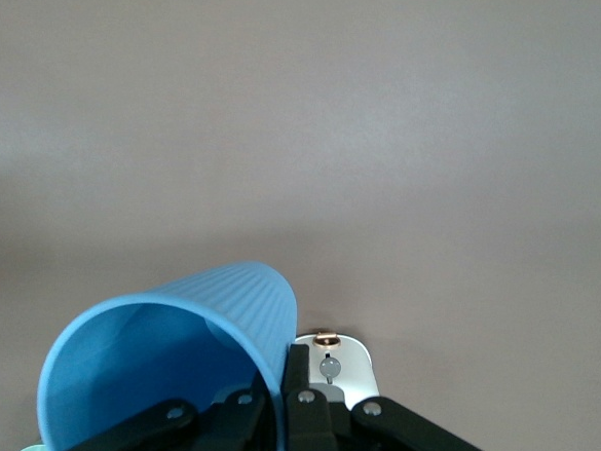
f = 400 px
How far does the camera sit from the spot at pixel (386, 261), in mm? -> approx. 571 mm
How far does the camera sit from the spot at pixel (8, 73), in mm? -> approx. 559 mm
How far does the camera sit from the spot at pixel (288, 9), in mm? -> approx. 529 mm
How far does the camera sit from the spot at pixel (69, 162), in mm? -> approx. 574 mm
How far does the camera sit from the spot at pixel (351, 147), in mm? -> approx. 551 mm
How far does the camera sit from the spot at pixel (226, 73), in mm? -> approx. 546 mm
